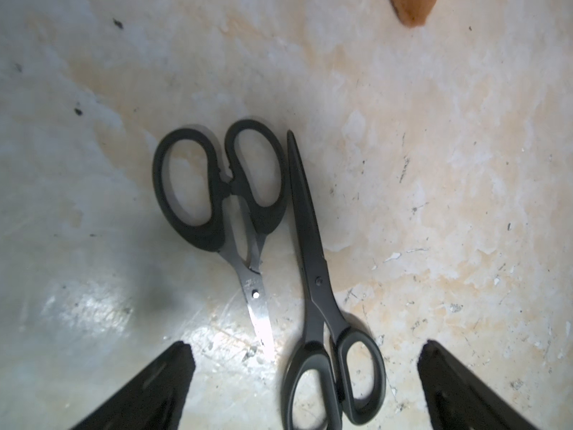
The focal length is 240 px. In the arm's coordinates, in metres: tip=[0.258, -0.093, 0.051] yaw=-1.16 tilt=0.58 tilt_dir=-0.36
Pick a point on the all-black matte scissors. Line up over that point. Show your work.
All-black matte scissors: at (310, 357)
Where the gripper would land: (281, 309)
Offset right in the image ≈ 0.013 m
Offset up in the image ≈ -0.024 m
Image right, in the arm's axes = (cos(yaw), sin(yaw)) = (cos(-1.16), sin(-1.16)) = (0.399, -0.917)
Image up, in the arm's axes = (-sin(yaw), cos(yaw)) = (0.917, 0.399)
Move = offset right · image right + offset up · image up = 0.013 · (0.399, -0.917) + (-0.024) · (0.917, 0.399) = (-0.017, -0.021) m
New position = tip + move = (0.258, -0.093) + (-0.017, -0.021) = (0.241, -0.114) m
Distance to move = √((-0.017)² + (-0.021)²) = 0.027 m
Lined up to begin with (within 0.02 m)? 0.027 ≥ 0.02, so no
